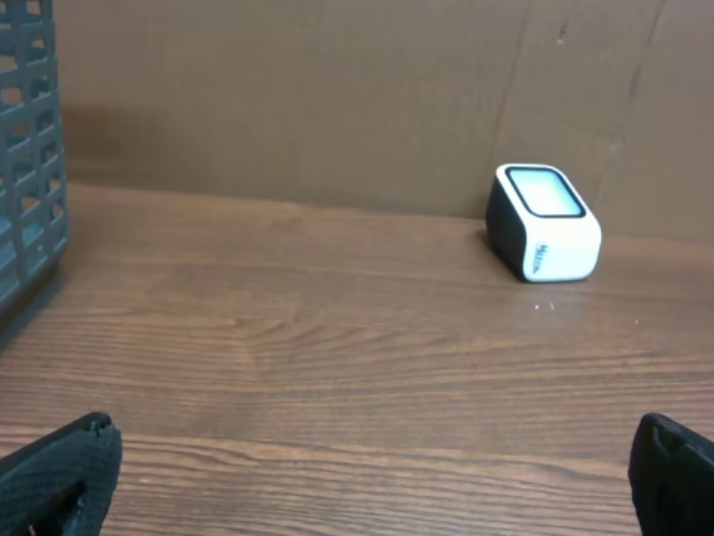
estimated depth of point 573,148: 58.4 centimeters
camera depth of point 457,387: 35.2 centimeters
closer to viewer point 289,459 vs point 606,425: point 289,459
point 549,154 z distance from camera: 58.8 centimeters
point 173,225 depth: 53.9 centimeters
